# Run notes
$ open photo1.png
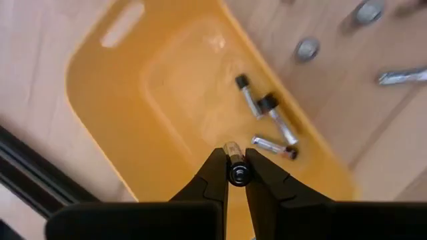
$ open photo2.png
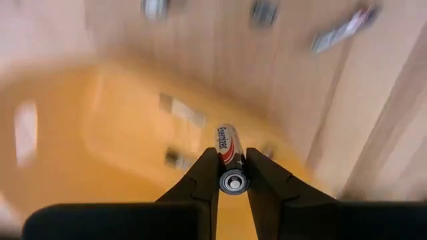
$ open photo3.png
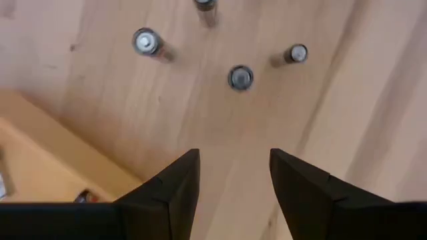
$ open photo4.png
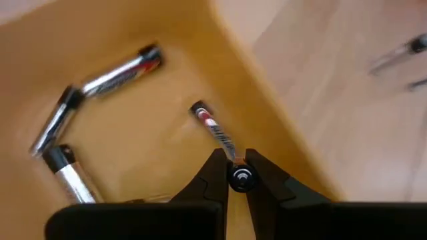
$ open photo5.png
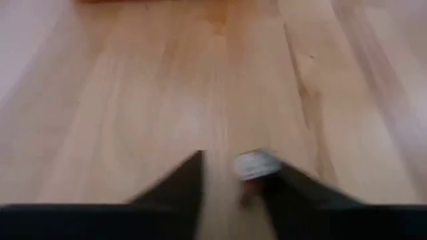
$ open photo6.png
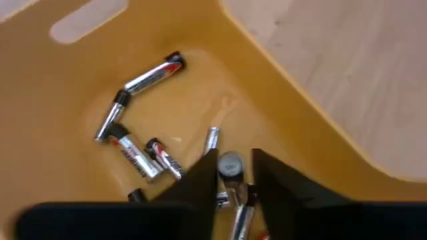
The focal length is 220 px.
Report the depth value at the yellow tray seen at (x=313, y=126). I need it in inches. 5.4 inches
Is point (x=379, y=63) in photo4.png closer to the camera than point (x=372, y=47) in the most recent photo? No
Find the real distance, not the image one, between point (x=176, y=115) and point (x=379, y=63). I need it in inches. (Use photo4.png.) 9.5 inches
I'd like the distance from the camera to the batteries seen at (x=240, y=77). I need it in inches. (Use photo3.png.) 4.7 inches
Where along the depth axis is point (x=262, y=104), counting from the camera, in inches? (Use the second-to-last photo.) 5.7 inches
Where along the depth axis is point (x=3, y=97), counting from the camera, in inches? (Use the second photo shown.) 8.2 inches
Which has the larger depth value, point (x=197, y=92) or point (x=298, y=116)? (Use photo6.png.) Point (x=197, y=92)
